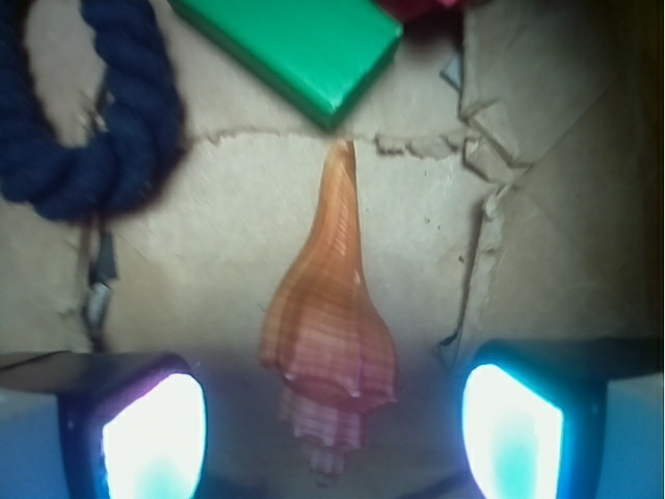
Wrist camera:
direct distance the spot at pixel column 91, row 113–the green block @ column 296, row 48 (centimeters) = 6.0
the shell @ column 329, row 312 depth value (centimeters) = 8.1
the green block @ column 296, row 48 depth estimate (centimeters) = 8.2
depth of the spot at pixel column 235, row 245 (centimeters) = 9.6
the shell @ column 329, row 312–the spot at pixel column 240, row 195 distance (centimeters) = 4.2
point-to-point distance the spot at pixel column 240, row 345–the spot at pixel column 235, row 245 (centimeters) = 2.8
line length the spot at pixel column 423, row 319 to the spot at pixel column 73, row 262 (centimeters) = 10.1
